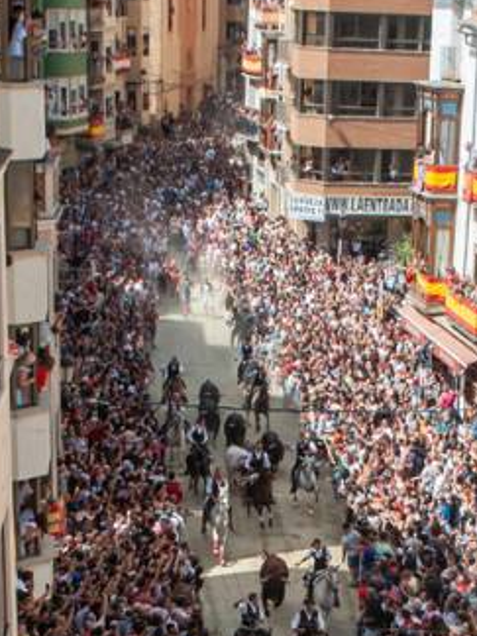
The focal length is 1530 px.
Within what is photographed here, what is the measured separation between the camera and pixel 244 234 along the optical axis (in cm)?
5534

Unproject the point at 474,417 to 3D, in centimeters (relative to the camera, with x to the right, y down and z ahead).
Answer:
(534, 225, 3440)

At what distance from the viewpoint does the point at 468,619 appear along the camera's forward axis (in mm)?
23512

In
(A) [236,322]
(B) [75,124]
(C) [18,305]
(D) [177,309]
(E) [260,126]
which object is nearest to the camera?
(C) [18,305]

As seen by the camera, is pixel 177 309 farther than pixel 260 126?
No

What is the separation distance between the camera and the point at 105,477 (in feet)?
91.9

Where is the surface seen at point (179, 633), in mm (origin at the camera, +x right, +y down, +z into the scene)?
(-878, 4679, 22504)

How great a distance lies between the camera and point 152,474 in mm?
29808

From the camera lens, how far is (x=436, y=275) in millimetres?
40051

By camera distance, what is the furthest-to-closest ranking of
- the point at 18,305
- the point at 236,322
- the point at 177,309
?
the point at 177,309, the point at 236,322, the point at 18,305

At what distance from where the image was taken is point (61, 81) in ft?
98.5

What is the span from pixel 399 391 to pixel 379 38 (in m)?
17.3

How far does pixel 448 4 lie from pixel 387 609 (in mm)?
21415

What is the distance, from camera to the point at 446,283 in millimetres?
37720

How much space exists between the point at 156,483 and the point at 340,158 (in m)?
23.0

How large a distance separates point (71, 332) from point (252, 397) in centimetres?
484

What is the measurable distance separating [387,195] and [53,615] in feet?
101

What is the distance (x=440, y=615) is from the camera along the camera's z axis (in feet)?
78.1

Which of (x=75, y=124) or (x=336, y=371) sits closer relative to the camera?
(x=75, y=124)

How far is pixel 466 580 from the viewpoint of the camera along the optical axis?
25.0m

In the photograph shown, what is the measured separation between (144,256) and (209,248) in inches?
141

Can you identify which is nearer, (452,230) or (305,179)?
(452,230)

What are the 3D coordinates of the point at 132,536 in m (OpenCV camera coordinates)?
(-1.79, 3.69, 25.64)
